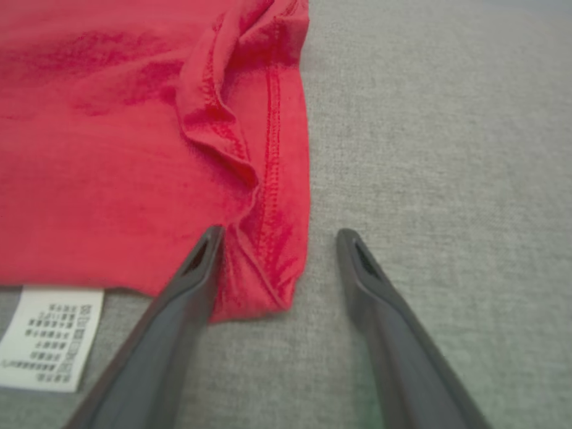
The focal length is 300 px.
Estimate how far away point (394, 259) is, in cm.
9.7
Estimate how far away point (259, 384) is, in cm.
7.8
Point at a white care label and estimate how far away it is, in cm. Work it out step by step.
Position in the image: (41, 337)
Opposite edges: (26, 389), (55, 287)
Span in pixels = √((55 − 26)² + (389 − 287)²) = 106 px
Physical span ≈ 3.1 cm
Depth = focal length × physical span ÷ span in pixels = 300 × 3.1 ÷ 106 = 8.8 cm
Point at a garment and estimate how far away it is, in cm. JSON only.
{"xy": [44, 154], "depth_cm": 11.4}
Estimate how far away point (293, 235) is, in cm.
10.5
